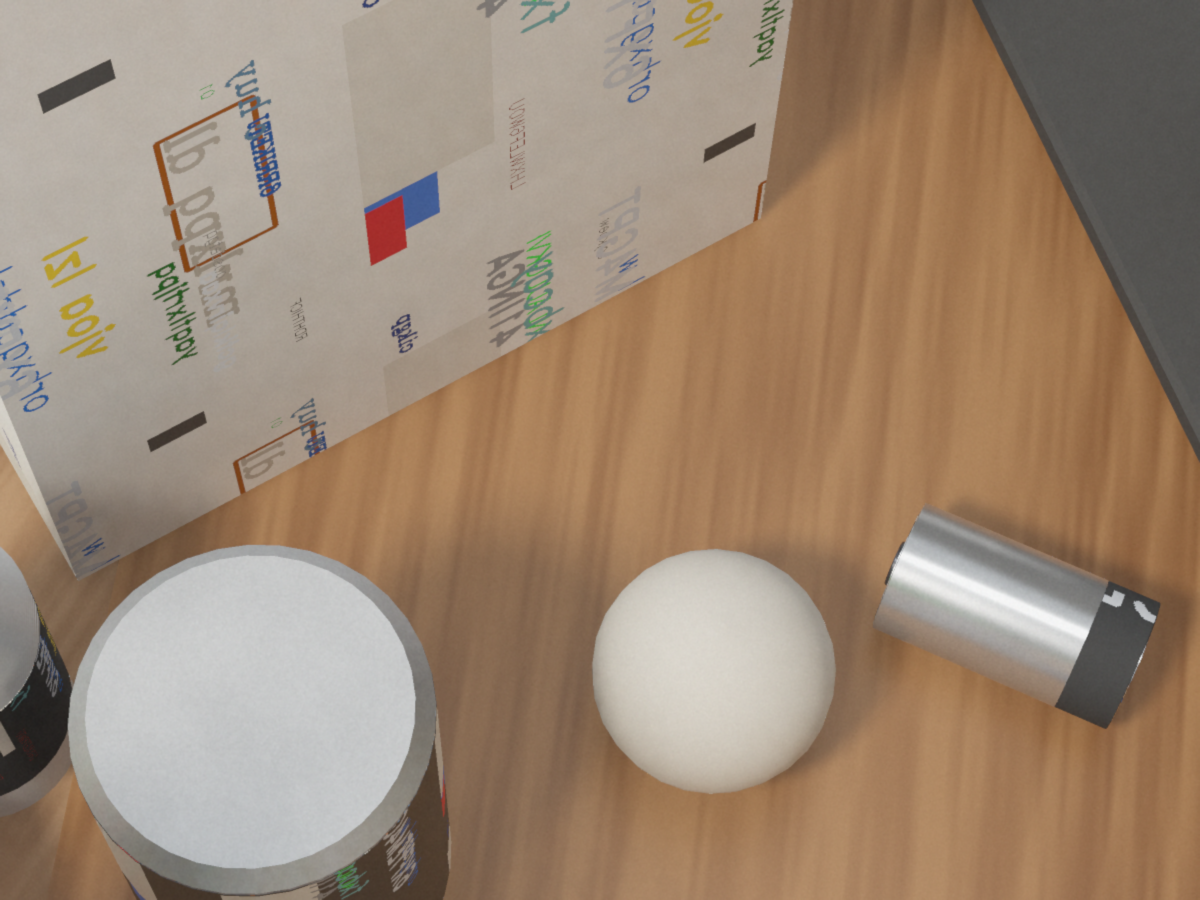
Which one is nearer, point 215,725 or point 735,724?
point 215,725

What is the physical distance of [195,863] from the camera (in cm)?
54.1

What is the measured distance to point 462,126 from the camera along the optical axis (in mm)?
596

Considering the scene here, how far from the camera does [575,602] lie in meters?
0.682

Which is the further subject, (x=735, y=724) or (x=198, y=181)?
(x=735, y=724)

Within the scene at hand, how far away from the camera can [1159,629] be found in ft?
2.238

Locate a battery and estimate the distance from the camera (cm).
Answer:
(1016, 615), 64.9 cm

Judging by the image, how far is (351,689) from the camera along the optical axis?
55.6cm

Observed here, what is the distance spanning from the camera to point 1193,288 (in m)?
0.710

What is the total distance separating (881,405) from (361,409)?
0.132 metres

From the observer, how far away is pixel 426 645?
677mm

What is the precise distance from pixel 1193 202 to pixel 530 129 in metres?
0.200

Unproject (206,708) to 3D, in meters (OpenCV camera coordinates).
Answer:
(-0.079, 0.052, 0.554)

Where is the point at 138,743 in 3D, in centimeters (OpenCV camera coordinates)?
(-9.2, 5.8, 55.0)

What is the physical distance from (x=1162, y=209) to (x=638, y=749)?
20.9 centimetres

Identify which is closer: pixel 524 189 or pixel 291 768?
pixel 291 768

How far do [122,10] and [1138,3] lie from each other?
1.130 ft

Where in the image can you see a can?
(263, 735)

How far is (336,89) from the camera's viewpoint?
55.4 centimetres
